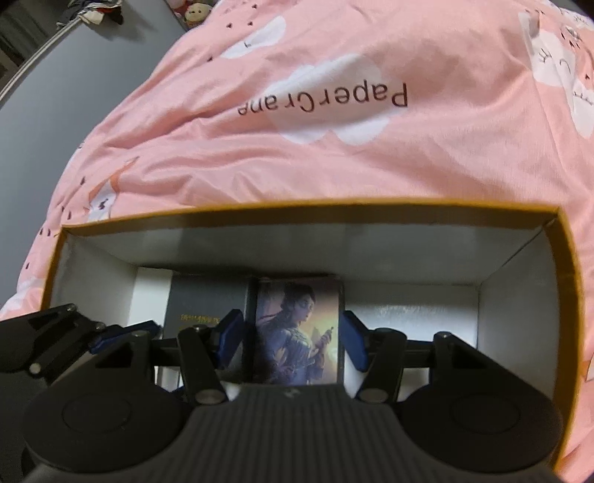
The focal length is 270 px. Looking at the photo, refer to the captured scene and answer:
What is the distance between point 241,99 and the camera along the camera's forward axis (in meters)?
0.275

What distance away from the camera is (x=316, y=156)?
0.847 ft

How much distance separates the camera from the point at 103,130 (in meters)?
0.368

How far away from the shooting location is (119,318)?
21.5 centimetres

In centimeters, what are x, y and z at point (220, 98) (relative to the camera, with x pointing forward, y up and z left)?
(27.8, 17.5, 8.3)

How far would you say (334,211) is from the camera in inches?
3.88

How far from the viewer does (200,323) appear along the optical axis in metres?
0.186

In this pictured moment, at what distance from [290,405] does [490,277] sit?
146 mm

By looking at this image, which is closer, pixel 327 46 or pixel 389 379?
pixel 389 379

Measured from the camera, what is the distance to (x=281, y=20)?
0.300 m

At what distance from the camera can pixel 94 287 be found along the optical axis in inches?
7.50

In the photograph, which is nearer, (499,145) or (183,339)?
(183,339)

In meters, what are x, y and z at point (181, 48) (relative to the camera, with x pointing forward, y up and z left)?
(0.389, 0.377, 0.207)

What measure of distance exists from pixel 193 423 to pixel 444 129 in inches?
9.79

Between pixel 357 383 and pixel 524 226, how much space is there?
13.7 centimetres

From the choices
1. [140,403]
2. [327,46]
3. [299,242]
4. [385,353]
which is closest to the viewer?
[140,403]

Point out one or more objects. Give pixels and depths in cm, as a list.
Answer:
- cardboard box (297, 210): 10.2 cm
- pink quilt (334, 149): 25.5 cm
- grey box (208, 305): 18.8 cm

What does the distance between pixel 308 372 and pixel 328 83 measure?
0.240m
